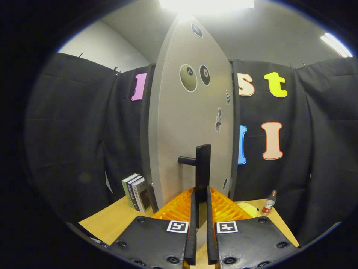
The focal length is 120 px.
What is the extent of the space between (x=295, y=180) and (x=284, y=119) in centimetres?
56.2

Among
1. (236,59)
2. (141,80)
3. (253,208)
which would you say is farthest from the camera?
(141,80)

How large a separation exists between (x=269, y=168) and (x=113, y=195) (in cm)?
136.6

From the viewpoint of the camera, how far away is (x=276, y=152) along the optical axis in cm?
63.4

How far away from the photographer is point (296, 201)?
1.650ft

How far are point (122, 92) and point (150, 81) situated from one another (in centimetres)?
69.0

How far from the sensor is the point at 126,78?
98.9cm

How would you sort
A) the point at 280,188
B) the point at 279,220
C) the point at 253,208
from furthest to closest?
1. the point at 280,188
2. the point at 253,208
3. the point at 279,220

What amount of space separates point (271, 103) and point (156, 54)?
6.967ft

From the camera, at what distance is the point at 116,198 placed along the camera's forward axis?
94.5 cm

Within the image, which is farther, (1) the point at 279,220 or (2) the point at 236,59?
(2) the point at 236,59

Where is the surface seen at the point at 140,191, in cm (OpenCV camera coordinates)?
(-23.6, 35.3, 60.0)

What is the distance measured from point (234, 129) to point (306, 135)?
72.4 centimetres

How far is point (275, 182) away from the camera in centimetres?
62.0

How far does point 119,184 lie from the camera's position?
0.933 m

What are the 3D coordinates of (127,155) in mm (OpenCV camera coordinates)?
(-422, 181, 923)

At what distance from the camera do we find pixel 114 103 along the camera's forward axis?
984 millimetres

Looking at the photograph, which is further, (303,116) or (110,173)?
(110,173)

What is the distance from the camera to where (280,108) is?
0.627 m

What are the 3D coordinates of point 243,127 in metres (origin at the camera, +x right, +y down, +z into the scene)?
(0.415, -0.052, 0.720)

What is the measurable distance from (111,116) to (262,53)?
183.3cm

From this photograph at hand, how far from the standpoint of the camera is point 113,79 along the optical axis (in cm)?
103.0

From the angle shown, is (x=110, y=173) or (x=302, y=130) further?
(x=110, y=173)
